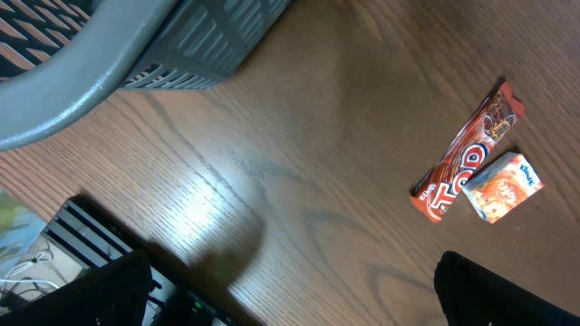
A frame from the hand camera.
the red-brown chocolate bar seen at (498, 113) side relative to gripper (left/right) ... right
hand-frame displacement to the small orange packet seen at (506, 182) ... 24.4 centimetres to the right, 9.4 centimetres down and 22.0 centimetres forward
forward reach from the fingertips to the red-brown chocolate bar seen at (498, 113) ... 25.7 centimetres
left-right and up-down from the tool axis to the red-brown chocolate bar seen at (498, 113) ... 23.8 centimetres to the right and 2.4 centimetres down
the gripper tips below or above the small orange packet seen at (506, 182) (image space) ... below
